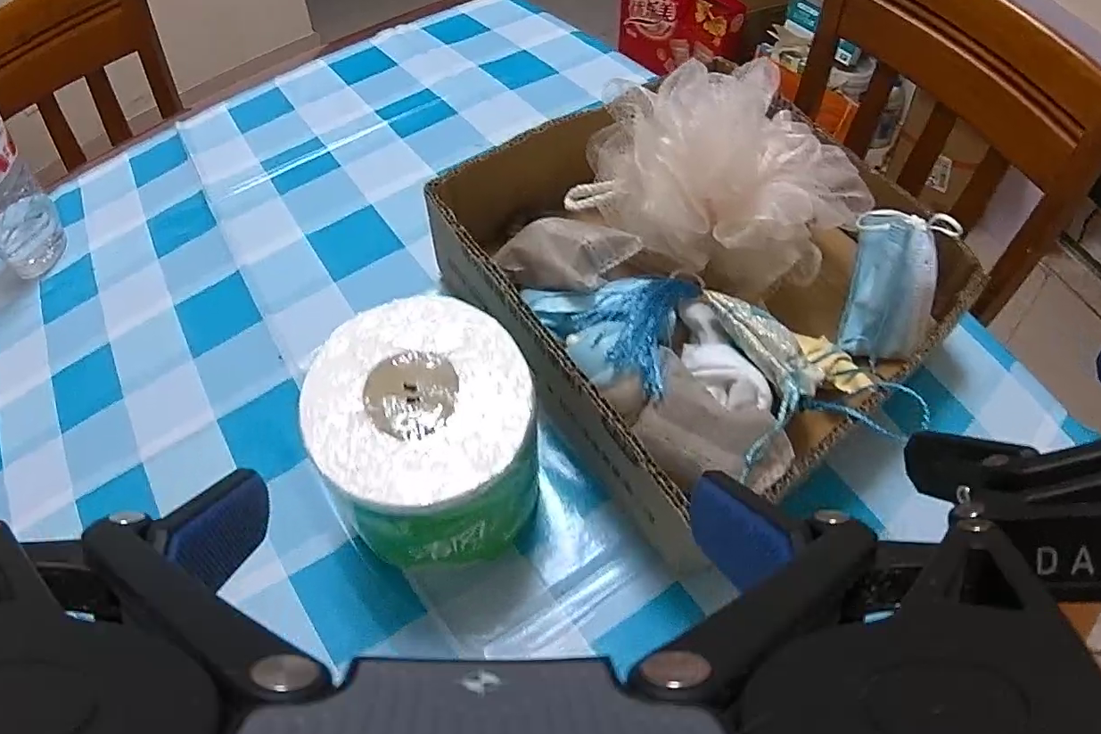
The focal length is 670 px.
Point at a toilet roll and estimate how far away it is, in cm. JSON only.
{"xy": [415, 402], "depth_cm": 26.7}
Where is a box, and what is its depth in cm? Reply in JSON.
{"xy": [673, 20], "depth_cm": 170.9}
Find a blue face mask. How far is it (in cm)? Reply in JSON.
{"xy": [896, 265], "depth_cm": 32.3}
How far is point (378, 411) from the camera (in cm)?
26.7
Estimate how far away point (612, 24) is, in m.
2.118
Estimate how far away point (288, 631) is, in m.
0.304
